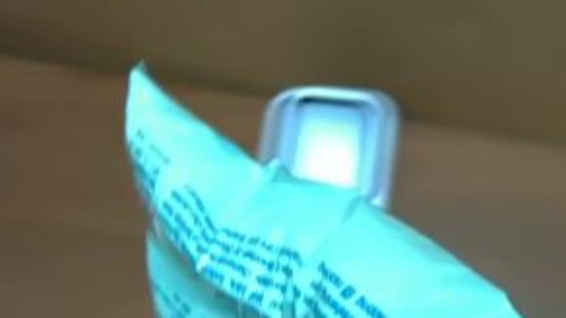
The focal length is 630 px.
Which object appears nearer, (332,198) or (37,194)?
(332,198)

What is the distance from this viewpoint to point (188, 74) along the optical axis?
2.067 feet

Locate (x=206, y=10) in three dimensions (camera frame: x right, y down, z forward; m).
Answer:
(-0.062, -0.125, 0.551)

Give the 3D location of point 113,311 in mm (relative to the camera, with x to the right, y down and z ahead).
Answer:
(-128, 118, 510)

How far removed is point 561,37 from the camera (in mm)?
453

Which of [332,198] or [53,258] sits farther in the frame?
[53,258]

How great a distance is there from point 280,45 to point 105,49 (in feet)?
0.597

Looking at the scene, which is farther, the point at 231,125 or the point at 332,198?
the point at 231,125

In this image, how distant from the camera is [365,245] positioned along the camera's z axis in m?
0.091

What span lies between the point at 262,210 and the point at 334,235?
1.6cm

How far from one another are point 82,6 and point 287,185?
1.751 feet

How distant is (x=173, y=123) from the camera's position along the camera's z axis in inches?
5.06

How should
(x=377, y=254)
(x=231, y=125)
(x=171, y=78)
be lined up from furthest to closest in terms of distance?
(x=171, y=78)
(x=231, y=125)
(x=377, y=254)

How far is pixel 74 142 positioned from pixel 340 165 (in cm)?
26.9

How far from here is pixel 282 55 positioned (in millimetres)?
569

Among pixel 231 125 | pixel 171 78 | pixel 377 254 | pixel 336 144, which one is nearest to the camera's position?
pixel 377 254

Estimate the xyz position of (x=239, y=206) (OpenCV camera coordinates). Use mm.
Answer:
(-7, 8, 110)

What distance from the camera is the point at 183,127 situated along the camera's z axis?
127 millimetres

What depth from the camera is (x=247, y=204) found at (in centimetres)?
11.0

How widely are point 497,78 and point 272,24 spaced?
195 mm

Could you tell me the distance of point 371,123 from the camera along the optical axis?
47.6 cm

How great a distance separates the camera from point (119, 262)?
53.4cm

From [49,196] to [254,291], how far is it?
0.520 meters
